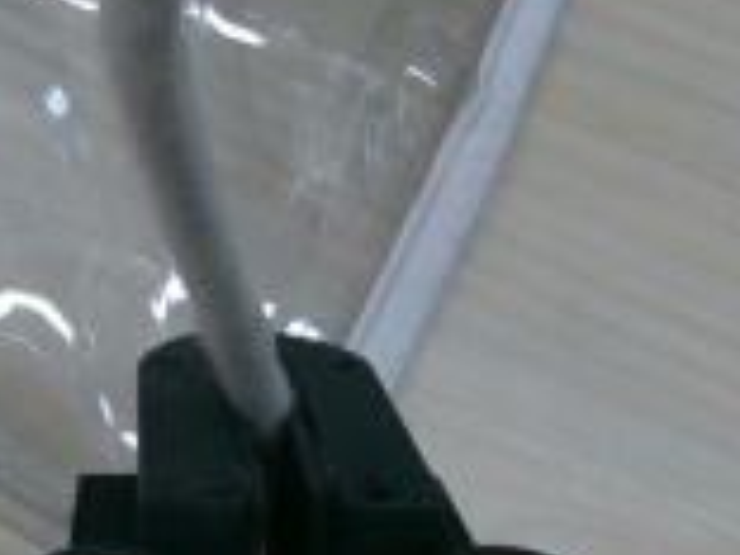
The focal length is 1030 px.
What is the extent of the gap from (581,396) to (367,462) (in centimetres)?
9.1

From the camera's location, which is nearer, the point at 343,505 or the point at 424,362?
the point at 343,505

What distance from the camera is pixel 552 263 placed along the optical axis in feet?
0.59

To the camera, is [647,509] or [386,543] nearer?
[386,543]

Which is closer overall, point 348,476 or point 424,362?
point 348,476

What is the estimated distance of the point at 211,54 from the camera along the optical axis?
7.23 inches

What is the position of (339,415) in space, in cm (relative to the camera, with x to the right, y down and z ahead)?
(-0.3, 1.2, 9.0)

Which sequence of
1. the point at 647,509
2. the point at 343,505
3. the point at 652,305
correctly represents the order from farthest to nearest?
the point at 652,305 > the point at 647,509 > the point at 343,505

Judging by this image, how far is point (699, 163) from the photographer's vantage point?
20.2 cm

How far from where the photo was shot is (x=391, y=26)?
20.0 centimetres

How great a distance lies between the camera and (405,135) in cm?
18.6

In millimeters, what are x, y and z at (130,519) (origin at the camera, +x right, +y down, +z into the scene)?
(-19, 19, 80)

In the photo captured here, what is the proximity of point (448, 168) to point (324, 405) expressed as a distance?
0.328 ft

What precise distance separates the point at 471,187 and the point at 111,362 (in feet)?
0.24

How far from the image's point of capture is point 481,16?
0.21 metres

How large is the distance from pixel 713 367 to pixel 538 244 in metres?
0.03

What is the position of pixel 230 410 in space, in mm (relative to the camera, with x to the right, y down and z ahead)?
(-13, 12, 91)

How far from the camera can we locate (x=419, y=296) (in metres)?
0.17

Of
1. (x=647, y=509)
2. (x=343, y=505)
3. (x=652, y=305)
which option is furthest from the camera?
(x=652, y=305)

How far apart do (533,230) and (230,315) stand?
0.10 metres

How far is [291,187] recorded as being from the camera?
17.3 centimetres

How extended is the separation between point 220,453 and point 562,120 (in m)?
0.13

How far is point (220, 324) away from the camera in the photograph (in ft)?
0.30
